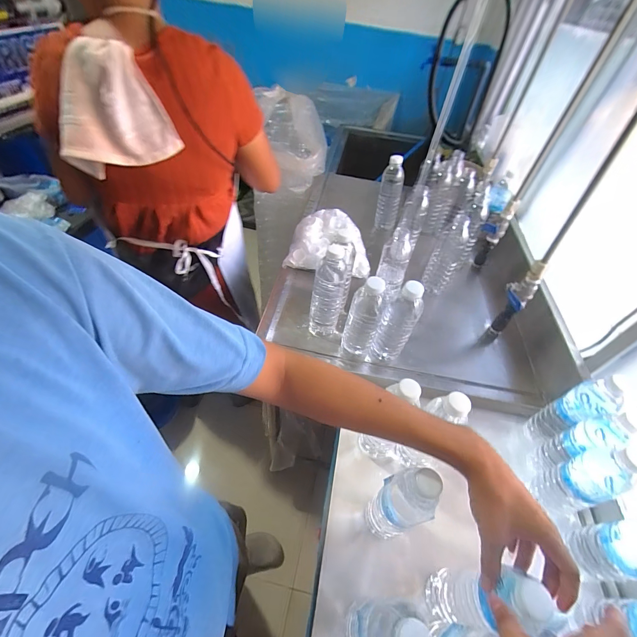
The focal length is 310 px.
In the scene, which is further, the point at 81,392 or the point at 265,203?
the point at 265,203

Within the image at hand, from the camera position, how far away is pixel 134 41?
56.7 centimetres

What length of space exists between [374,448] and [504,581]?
28.1cm

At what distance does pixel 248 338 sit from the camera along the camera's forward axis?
33.3 centimetres

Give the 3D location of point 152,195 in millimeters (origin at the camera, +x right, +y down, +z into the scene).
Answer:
(-351, -259, 661)

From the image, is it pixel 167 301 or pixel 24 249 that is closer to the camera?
pixel 24 249

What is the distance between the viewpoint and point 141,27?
560mm

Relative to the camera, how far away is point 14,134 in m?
0.956

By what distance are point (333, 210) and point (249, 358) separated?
0.661 m

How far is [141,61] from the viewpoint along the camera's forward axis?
553mm

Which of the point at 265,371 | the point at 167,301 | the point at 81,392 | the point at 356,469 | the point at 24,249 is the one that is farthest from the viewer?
the point at 356,469

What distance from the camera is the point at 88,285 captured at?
8.36 inches

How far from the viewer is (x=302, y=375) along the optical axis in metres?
0.364

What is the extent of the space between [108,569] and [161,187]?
65.1cm

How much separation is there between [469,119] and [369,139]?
485mm

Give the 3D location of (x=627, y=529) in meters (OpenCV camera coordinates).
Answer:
(0.397, 0.272, 0.403)

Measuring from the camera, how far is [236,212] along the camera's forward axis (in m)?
0.856

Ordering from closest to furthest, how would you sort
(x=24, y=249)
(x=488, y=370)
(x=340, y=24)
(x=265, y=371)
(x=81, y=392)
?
1. (x=24, y=249)
2. (x=81, y=392)
3. (x=265, y=371)
4. (x=488, y=370)
5. (x=340, y=24)

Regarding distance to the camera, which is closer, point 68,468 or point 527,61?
point 68,468

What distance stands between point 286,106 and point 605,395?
5.086 feet

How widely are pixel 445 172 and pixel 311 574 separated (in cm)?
142.9

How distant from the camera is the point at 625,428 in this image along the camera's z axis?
457 mm

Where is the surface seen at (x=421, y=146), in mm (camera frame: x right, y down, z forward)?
(492, -821, 1500)
